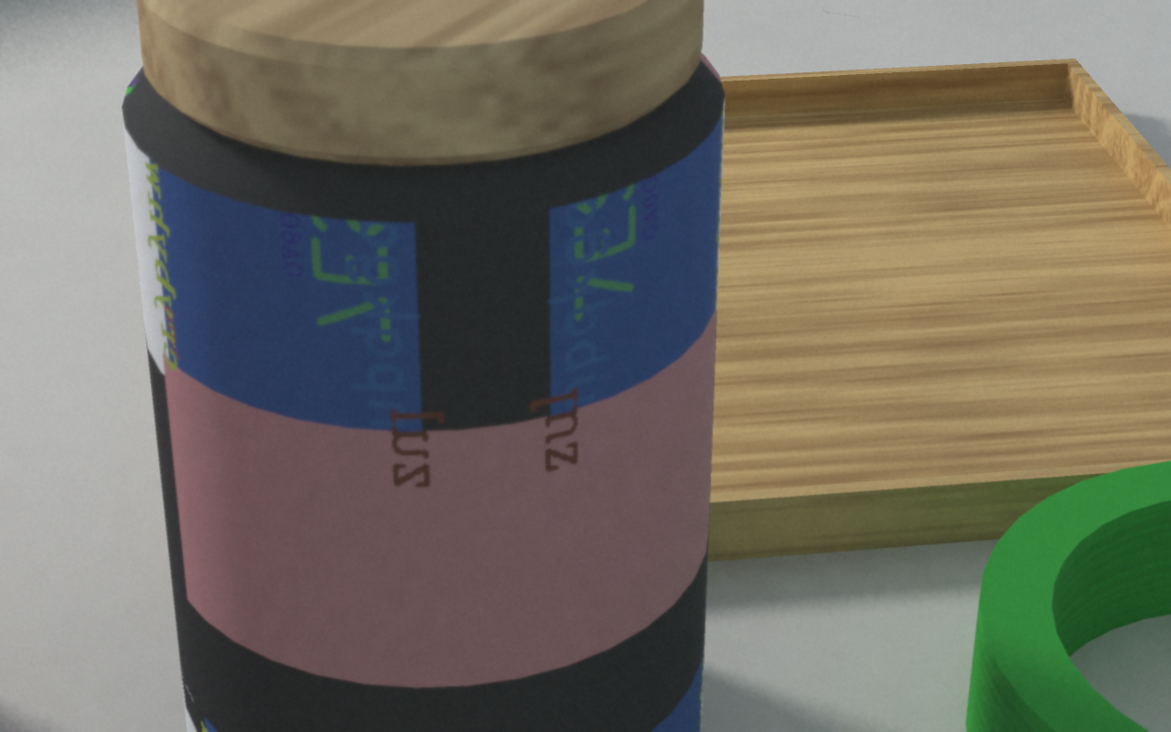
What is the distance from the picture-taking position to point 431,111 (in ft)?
0.870

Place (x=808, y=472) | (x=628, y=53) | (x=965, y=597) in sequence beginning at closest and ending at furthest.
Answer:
1. (x=628, y=53)
2. (x=965, y=597)
3. (x=808, y=472)

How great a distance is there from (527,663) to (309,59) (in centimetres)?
8.9

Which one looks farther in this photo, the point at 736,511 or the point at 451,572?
the point at 736,511

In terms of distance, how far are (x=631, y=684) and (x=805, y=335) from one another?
0.540ft

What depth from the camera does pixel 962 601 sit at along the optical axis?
1.290 ft

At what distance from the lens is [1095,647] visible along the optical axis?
382 mm

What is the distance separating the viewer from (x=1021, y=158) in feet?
1.789

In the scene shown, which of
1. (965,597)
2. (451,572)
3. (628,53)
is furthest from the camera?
(965,597)

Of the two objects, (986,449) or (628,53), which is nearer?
(628,53)

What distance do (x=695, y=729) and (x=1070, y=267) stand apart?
19.2 cm

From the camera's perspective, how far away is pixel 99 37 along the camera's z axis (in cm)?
61.8

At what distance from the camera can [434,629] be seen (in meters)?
0.298

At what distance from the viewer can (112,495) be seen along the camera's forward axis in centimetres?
42.1

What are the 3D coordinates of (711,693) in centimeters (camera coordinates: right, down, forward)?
(2.1, 5.3, 37.1)

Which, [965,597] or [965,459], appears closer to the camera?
[965,597]

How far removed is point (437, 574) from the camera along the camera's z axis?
294mm

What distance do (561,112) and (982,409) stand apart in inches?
7.66

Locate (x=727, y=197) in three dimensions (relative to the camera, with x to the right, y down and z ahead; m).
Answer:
(0.033, -0.039, 0.526)

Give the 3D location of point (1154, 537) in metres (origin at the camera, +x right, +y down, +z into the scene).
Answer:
(0.095, 0.029, 0.380)

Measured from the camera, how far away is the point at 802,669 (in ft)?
1.235

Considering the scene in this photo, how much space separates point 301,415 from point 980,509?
0.532ft

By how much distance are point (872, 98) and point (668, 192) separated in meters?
0.295
